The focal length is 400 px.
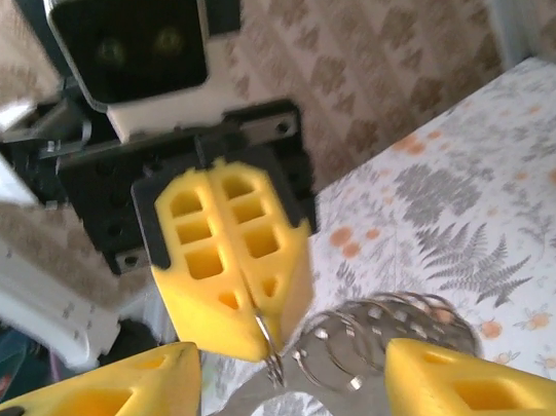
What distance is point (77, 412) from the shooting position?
69 mm

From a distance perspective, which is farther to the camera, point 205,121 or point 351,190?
point 351,190

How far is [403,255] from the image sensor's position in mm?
525

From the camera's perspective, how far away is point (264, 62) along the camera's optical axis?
0.676 metres

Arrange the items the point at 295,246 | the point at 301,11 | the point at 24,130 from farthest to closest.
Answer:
the point at 301,11 → the point at 24,130 → the point at 295,246

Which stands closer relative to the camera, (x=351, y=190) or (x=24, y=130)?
(x=24, y=130)

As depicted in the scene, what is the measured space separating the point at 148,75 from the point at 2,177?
0.599ft

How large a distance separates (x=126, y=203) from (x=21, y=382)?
0.788 metres

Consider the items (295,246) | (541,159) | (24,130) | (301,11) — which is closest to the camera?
(295,246)

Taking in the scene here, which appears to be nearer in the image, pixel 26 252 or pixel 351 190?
pixel 351 190

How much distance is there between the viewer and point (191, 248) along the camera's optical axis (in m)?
0.124

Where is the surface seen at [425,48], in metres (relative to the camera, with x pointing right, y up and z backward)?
(0.265, 0.285, -0.707)

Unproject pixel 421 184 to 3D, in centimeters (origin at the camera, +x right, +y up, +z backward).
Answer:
(21.8, 3.6, -60.1)

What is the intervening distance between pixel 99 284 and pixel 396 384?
0.865 m

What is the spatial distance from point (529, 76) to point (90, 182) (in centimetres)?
71.6

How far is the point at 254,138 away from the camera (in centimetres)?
17.5

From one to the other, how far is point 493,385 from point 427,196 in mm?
538

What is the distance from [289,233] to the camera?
12.8 centimetres

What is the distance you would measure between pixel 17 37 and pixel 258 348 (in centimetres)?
69.1

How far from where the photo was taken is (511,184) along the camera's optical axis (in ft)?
1.659

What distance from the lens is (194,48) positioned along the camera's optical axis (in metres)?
0.136

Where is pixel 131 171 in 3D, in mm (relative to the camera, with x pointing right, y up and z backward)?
(-56, 14, -155)

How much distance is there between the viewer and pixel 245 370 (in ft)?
1.762
